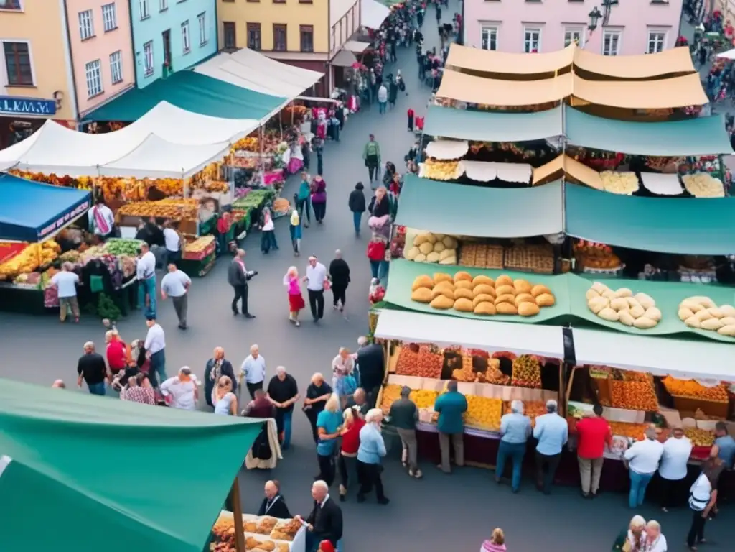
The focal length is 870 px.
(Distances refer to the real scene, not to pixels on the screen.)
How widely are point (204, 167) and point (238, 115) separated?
4.95m

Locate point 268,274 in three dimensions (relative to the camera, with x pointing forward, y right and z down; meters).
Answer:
(17.53, -1.99, -0.02)

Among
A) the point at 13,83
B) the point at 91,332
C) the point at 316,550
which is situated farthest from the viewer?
the point at 13,83

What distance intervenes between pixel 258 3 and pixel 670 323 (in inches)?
907

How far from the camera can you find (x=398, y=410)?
35.6ft

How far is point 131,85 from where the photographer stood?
25547 millimetres

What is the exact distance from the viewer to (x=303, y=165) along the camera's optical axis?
81.9ft

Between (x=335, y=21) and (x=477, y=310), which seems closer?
(x=477, y=310)

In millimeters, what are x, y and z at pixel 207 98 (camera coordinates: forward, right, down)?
(24422, -4487, -4991)

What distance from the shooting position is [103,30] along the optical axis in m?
23.8

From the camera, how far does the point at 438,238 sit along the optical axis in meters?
15.1

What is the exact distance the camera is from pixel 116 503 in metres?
6.59

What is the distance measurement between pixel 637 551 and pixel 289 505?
4.18 meters

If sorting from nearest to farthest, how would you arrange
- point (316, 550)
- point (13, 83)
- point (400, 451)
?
point (316, 550) → point (400, 451) → point (13, 83)

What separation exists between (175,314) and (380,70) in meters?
21.9

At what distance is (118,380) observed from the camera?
11.9m

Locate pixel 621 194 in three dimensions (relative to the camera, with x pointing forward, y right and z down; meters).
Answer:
(15.91, 4.65, -1.49)

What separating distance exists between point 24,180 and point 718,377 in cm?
1282

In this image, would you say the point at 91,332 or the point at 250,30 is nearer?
the point at 91,332

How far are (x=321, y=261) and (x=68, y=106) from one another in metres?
9.00

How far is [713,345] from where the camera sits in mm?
11219

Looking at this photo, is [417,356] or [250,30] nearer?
[417,356]

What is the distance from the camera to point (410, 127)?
2911 cm
